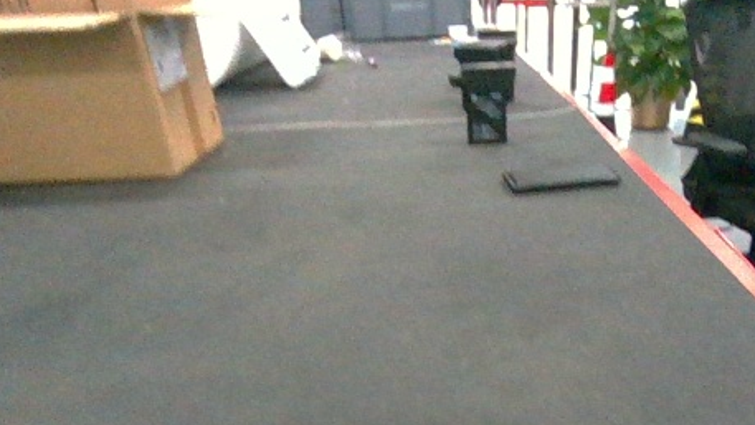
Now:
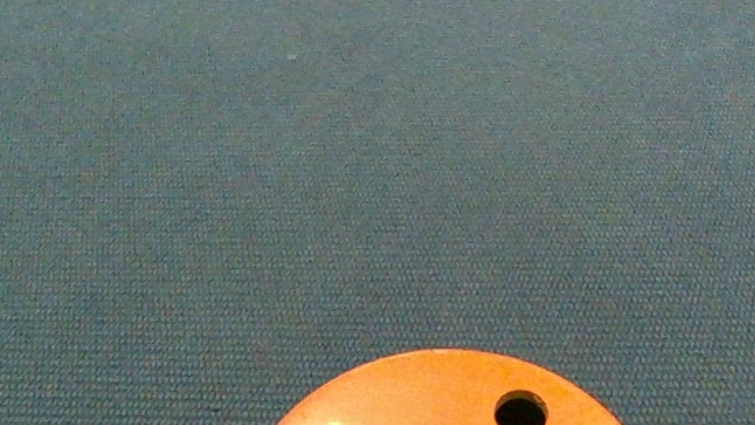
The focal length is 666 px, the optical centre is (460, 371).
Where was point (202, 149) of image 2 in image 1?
[228, 423]
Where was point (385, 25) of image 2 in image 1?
[312, 365]
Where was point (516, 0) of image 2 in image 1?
[373, 350]
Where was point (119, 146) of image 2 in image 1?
[191, 424]
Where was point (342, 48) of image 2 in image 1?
[291, 377]
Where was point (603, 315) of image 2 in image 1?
out of view
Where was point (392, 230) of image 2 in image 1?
out of view
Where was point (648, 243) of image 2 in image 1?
out of view
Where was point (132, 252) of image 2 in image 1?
out of view
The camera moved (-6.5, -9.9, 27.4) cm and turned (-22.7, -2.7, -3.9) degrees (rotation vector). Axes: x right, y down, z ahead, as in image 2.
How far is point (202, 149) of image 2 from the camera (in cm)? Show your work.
In image 1: (228, 423)
Lens distortion: small
With the camera's turn undone = (228, 423) rotated by (22.7, 2.7, 3.9) degrees = (258, 137)
Parallax in x = 258 - 202 = 56 px
Pixels from centre = 258 - 460 = -202 px
Depth = (focal length * move right - pixels from centre * move ahead) / parallax = (666 * (-6.5) - (-202) * 27.4) / 56 = (-4329 - (-5534.8)) / 56 = 1205.8 / 56 = 21.5 cm
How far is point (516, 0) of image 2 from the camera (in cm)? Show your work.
In image 1: (373, 350)
Lens distortion: small
With the camera's turn undone = (373, 350) rotated by (22.7, 2.7, 3.9) degrees = (410, 63)
Parallax in x = 410 - 516 = -106 px
Pixels from centre = 410 - 460 = -50 px
Depth = (focal length * move right - pixels from centre * move ahead) / parallax = (666 * (-6.5) - (-50) * 27.4) / (-106) = (-4329 - (-1370)) / (-106) = -2959 / (-106) = 27.9 cm
